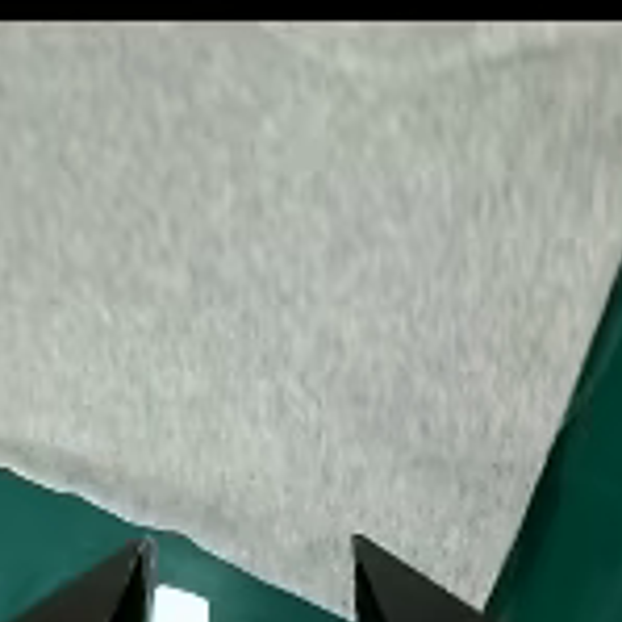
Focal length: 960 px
Q: Estimate depth: the surface at x=231, y=561.
Options: 35 centimetres | 53 centimetres
A: 35 centimetres
Q: What's the distance to the surface at x=144, y=277 from the camera position?
Options: 50 centimetres | 126 centimetres | 80 centimetres | 32 centimetres
A: 32 centimetres
Q: How far is the surface at x=31, y=189 from where the picture was taken?
Options: 32 centimetres | 45 centimetres | 92 centimetres | 64 centimetres
A: 32 centimetres
